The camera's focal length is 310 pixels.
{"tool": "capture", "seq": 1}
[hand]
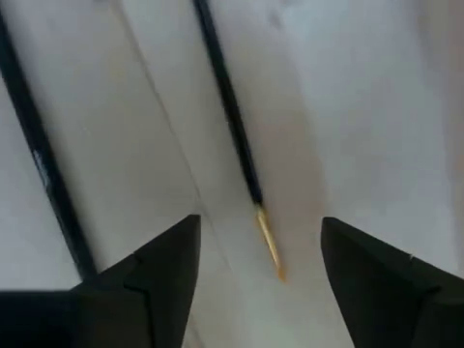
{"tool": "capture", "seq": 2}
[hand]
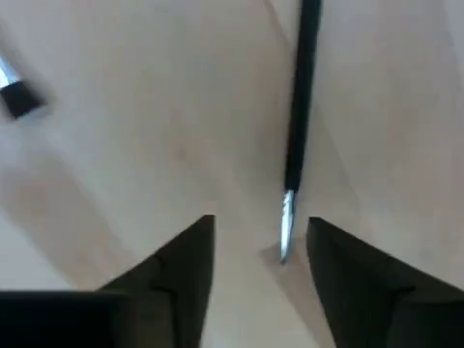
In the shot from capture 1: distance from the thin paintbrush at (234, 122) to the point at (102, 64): 4cm
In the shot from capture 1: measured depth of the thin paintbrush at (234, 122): 10cm
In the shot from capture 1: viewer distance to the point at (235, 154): 11cm
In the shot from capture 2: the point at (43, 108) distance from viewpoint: 11cm
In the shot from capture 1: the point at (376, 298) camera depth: 7cm
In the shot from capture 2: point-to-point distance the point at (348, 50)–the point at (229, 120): 4cm
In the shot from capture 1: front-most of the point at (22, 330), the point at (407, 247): the point at (22, 330)
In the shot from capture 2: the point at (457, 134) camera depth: 10cm
